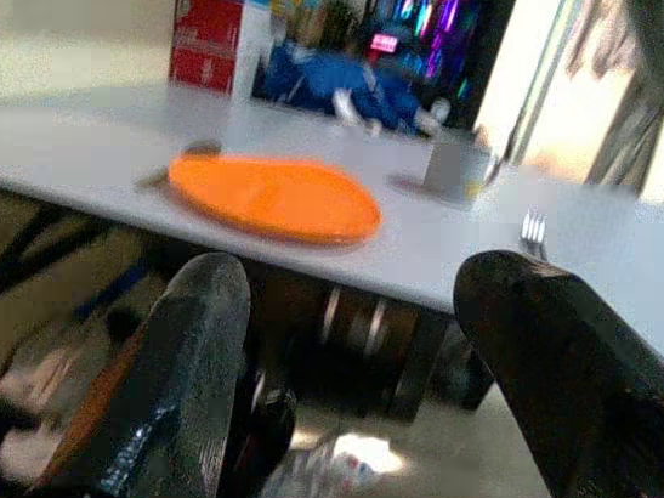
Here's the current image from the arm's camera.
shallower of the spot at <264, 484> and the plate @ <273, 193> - The plate @ <273, 193>.
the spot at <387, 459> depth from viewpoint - 112.6 centimetres.
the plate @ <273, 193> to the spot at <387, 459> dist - 82.8 centimetres.
